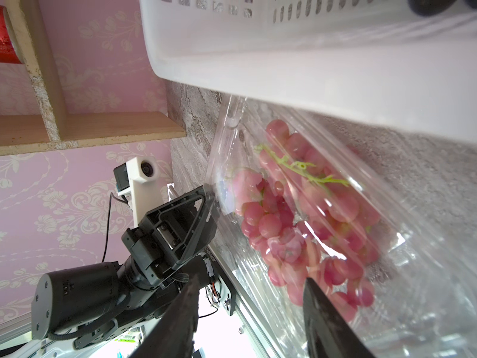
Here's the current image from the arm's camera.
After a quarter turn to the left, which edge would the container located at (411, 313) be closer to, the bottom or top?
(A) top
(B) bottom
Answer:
(A)
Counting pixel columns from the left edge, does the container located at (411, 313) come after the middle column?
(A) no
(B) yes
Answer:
(B)
